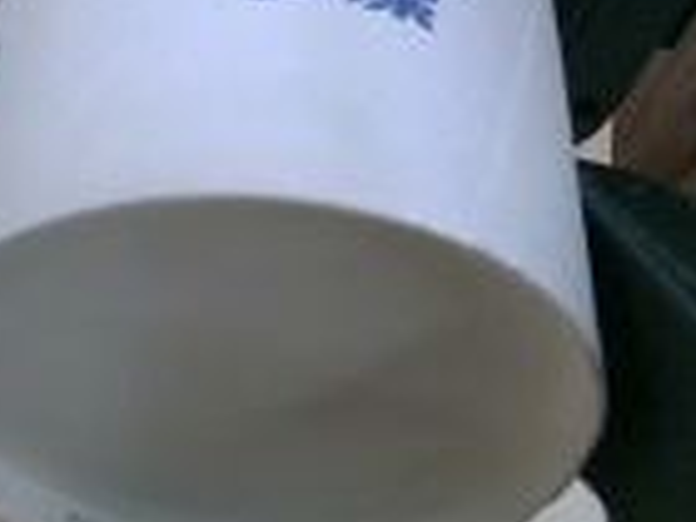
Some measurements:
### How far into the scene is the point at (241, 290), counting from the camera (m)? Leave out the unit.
0.065

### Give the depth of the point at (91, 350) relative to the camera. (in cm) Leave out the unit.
6.9

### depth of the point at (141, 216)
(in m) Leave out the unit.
0.060

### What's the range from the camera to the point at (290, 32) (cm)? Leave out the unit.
6.6

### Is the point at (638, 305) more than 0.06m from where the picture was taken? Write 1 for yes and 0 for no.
1

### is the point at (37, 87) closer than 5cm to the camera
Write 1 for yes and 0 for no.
0

